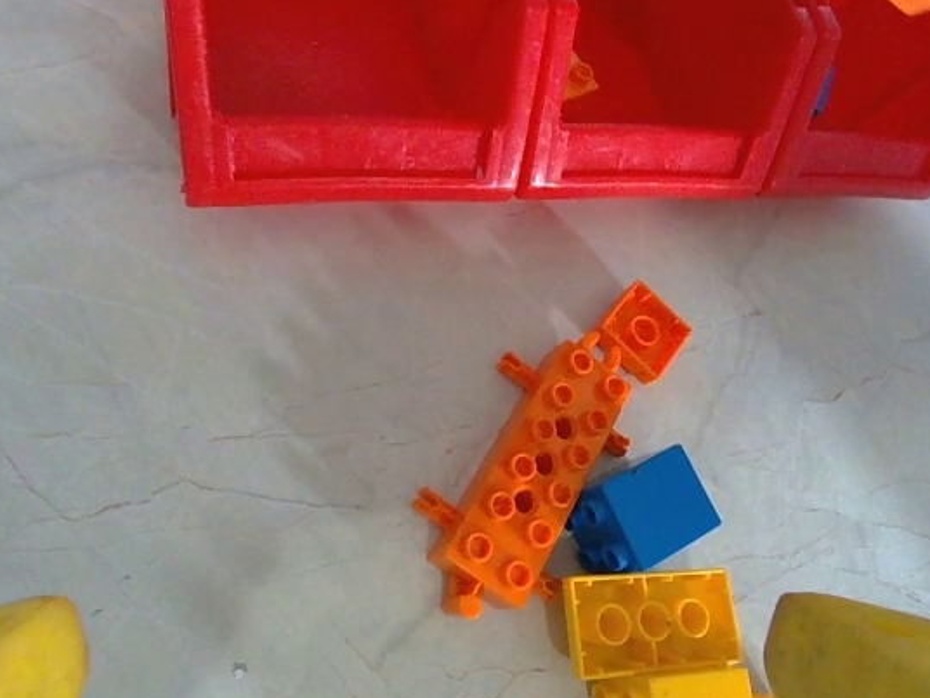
<question>Where would the blue brick at (634,520) land, bottom or top, once the image is given a quarter-turn counterclockwise?</question>
<answer>Top</answer>
<question>Pushing the orange lego at (642,329) rightward: does that bring it nearer the image centre?</question>
<answer>No</answer>
<question>After a quarter turn clockwise of the image, which of the orange lego at (642,329) or the blue brick at (634,520) lies closer to the left edge?</question>
<answer>The blue brick</answer>
<question>If the image centre were the origin and the x-axis pointed left, would the orange lego at (642,329)'s x value be negative or positive?</question>
<answer>Negative</answer>
<question>Would the blue brick at (634,520) mostly fit inside a crop of the image's left half?</question>
<answer>No</answer>
